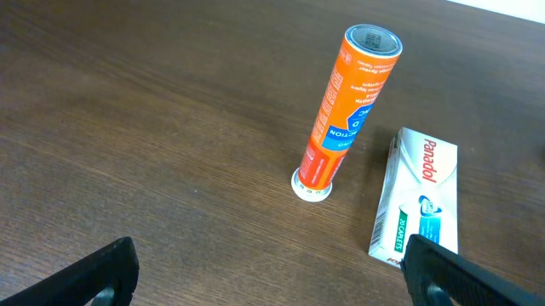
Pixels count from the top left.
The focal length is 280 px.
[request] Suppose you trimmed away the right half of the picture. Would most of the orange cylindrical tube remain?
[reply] No.
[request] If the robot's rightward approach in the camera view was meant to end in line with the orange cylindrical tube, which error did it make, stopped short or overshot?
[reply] Stopped short.
